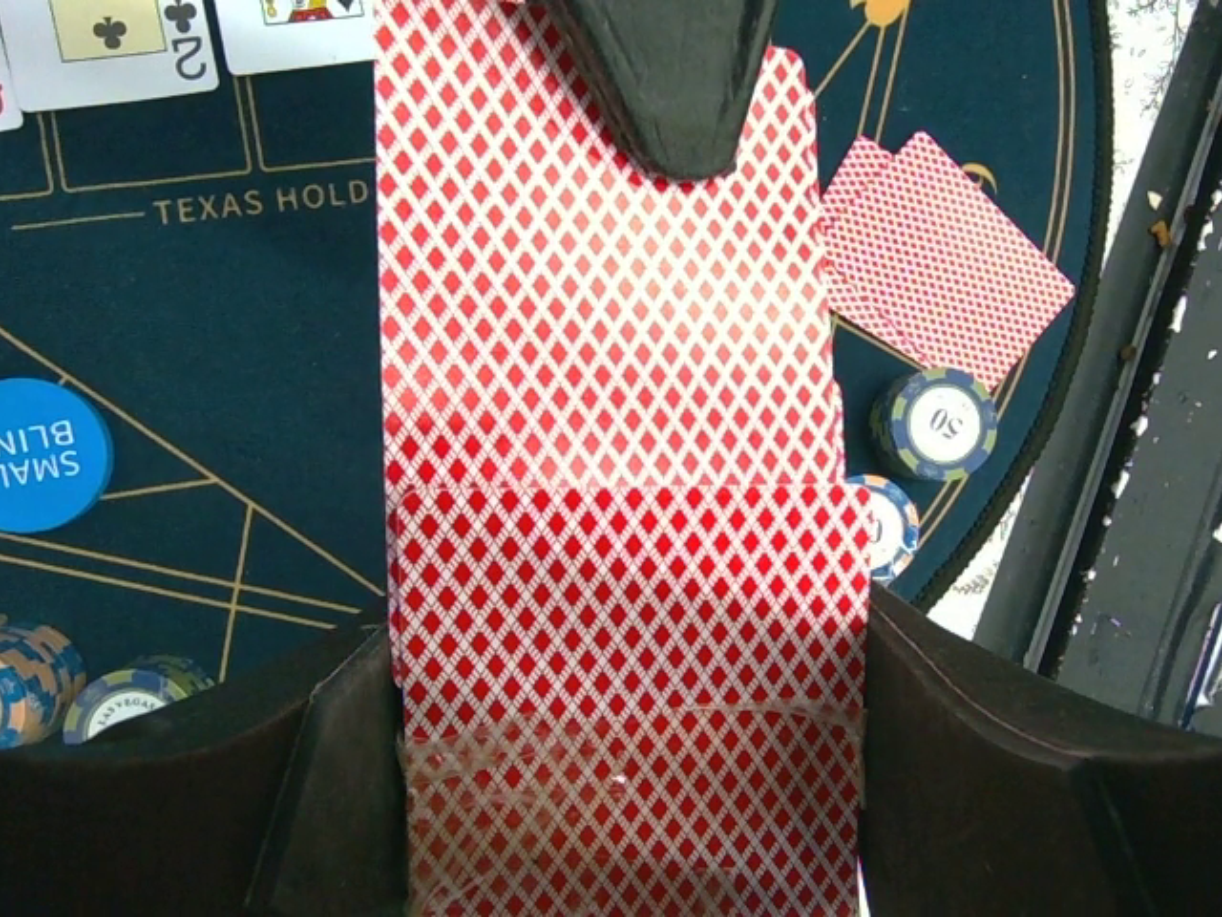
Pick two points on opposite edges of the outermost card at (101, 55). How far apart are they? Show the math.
True size ≈ 6.3 cm
Edges: (10, 55), (212, 55)
Apparent size = 212 − 10 = 202 px
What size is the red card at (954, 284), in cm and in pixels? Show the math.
True size ≈ 8.7 cm
Edges: (863, 194), (1024, 354)
Apparent size = √((1024 − 863)² + (354 − 194)²) = 227 px
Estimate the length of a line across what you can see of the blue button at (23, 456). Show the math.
True size ≈ 4.9 cm
Edges: (23, 379), (23, 532)
Apparent size = 532 − 379 = 153 px
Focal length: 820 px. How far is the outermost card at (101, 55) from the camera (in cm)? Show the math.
Depth = focal length × true size / apparent size = 820 × 6.3 / 202 = 25.6 cm
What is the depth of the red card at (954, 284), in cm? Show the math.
Depth = focal length × true size / apparent size = 820 × 8.7 / 227 = 31.4 cm
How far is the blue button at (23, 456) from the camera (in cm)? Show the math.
Depth = focal length × true size / apparent size = 820 × 4.9 / 153 = 26.3 cm
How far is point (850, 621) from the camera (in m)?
0.113
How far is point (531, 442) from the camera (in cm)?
10.7
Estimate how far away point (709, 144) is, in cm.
10.9
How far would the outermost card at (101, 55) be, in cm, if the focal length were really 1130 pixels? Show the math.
Depth = focal length × true size / apparent size = 1130 × 6.3 / 202 = 35.2 cm
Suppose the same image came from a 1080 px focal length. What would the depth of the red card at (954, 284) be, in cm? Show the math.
Depth = focal length × true size / apparent size = 1080 × 8.7 / 227 = 41.4 cm
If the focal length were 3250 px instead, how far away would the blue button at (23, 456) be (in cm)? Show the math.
Depth = focal length × true size / apparent size = 3250 × 4.9 / 153 = 104.1 cm
